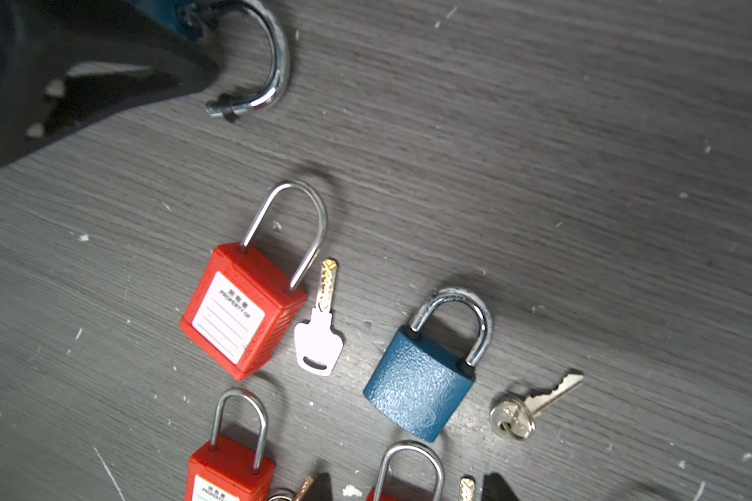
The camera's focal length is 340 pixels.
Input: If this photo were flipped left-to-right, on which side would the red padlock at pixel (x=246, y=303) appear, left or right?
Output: right
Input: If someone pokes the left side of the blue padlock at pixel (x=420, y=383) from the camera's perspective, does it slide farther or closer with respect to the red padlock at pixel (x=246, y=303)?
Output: farther
